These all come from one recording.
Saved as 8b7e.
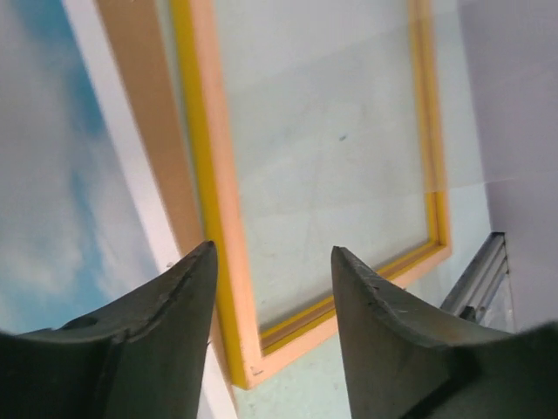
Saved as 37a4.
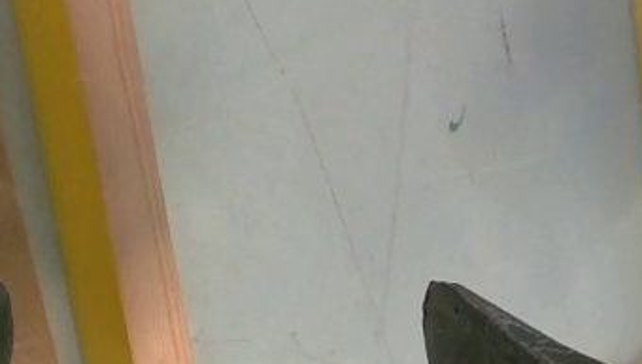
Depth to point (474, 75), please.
11.5 inches
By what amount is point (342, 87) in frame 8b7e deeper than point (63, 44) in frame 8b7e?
6.6 inches
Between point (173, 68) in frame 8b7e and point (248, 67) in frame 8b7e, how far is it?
2.4 inches
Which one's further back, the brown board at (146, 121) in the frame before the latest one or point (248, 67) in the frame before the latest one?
point (248, 67) in the frame before the latest one
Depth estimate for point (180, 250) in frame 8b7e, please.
8.5 inches
